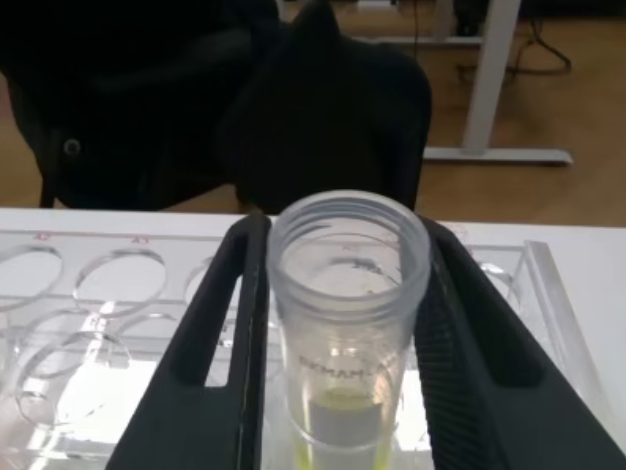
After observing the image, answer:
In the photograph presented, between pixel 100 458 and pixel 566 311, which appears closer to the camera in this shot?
pixel 566 311

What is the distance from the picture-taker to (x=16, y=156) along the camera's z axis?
5.617 ft

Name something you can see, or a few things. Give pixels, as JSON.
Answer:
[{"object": "tube", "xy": [347, 328]}]

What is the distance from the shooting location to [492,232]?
0.917 feet

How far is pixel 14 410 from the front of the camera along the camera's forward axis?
198 mm

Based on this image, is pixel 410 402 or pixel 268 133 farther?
pixel 268 133

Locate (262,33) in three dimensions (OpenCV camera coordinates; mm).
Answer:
(-77, -304, 784)

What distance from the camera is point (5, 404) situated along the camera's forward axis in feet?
0.645

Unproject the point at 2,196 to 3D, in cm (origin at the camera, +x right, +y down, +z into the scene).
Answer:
(-96.0, -11.9, 154.7)

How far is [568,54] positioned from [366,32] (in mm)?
900

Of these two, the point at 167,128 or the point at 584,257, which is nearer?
the point at 584,257

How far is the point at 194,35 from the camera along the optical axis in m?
0.683

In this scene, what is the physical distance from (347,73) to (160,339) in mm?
605

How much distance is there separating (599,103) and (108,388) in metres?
2.083

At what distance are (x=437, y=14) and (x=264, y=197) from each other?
193.4 centimetres

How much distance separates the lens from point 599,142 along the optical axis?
5.523 ft

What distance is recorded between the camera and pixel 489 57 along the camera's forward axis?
137.0 centimetres

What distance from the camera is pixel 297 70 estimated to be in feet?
2.264
